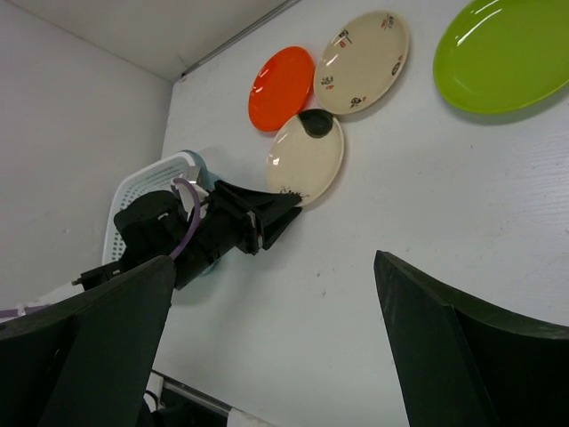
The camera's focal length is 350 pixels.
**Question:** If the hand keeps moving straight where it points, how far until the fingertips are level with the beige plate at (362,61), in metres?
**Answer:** 0.400 metres

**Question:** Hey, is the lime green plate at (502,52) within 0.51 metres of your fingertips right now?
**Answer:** yes

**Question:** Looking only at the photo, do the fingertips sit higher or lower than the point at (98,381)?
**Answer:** higher

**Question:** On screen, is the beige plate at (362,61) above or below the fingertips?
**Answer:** above

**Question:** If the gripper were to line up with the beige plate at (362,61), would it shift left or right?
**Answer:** right

